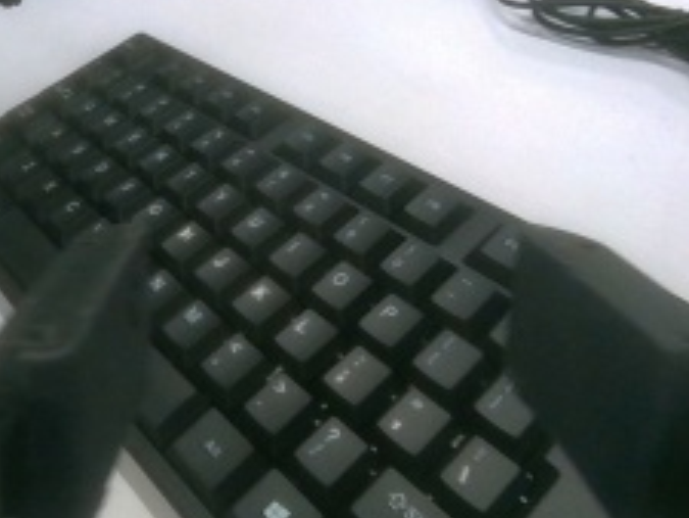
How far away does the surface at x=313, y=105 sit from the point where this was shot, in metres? 0.292
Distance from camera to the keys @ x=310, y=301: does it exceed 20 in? No.
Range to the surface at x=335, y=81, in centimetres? 30.3
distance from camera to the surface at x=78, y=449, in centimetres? 6.7
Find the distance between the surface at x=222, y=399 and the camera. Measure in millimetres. 178
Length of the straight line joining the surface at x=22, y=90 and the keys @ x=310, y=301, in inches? 9.0
